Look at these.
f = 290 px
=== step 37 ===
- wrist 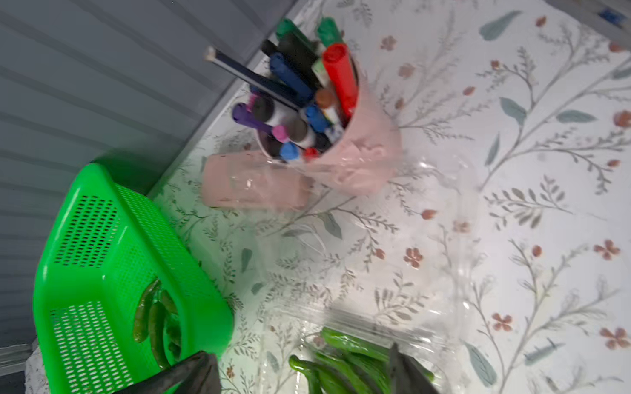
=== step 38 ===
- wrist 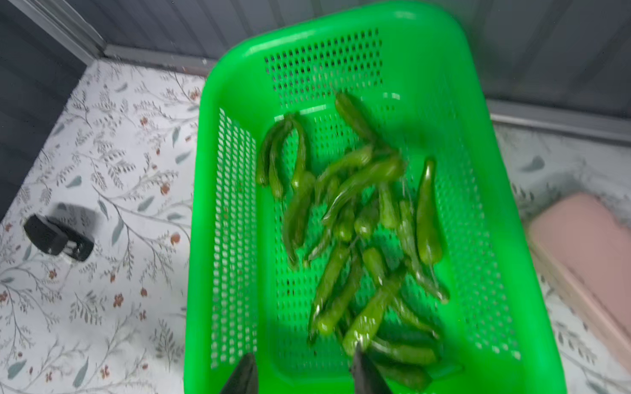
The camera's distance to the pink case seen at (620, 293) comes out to 237mm.
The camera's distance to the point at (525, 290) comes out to 192mm.
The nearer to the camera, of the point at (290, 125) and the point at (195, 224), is the point at (195, 224).
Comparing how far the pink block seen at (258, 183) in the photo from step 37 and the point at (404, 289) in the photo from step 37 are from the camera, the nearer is the point at (404, 289) in the photo from step 37.
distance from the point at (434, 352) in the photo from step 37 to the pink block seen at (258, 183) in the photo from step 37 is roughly 242mm
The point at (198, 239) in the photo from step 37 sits 423mm from the camera.
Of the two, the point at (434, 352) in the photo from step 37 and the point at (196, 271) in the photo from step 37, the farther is the point at (196, 271) in the photo from step 37.
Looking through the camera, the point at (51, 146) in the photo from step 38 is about 480mm away.
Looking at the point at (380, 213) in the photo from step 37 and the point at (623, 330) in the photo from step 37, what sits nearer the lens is the point at (623, 330) in the photo from step 37.
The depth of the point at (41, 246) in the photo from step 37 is 521mm.
